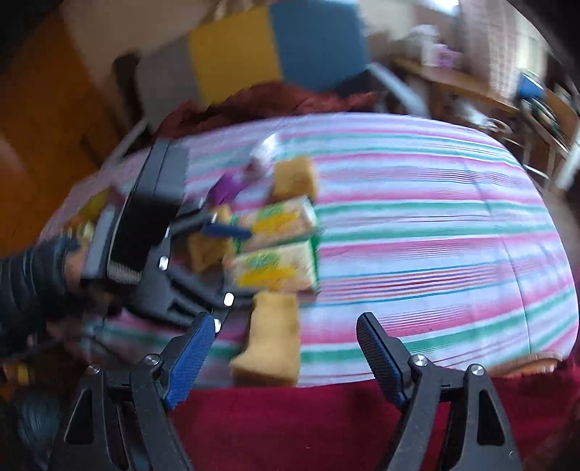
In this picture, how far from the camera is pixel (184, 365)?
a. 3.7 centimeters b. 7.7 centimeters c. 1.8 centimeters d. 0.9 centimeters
b
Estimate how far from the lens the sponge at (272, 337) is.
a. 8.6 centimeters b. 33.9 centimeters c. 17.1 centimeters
c
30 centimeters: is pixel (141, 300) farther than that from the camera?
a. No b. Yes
a
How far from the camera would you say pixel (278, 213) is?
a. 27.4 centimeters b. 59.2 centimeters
a
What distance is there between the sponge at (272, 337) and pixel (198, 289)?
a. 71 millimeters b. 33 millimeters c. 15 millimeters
a
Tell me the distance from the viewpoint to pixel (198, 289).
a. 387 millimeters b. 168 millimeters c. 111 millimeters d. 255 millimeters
b
